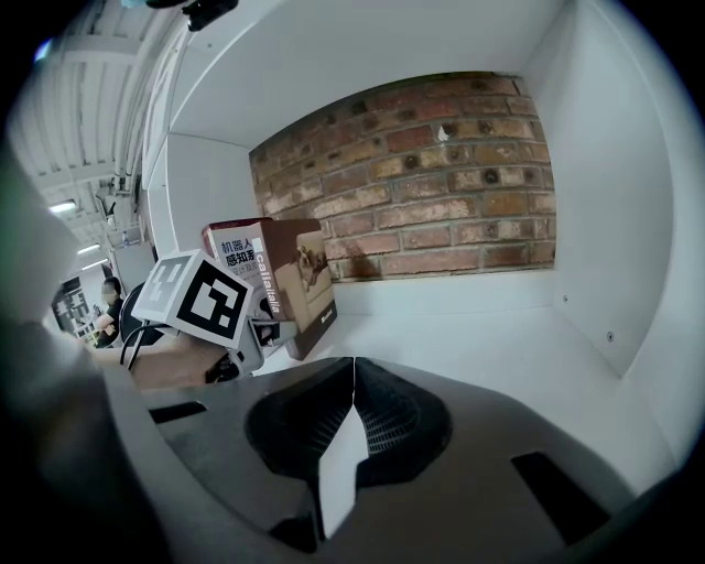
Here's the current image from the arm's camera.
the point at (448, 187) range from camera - 12.3 in.
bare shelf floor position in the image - (475, 332)
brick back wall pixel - (418, 186)
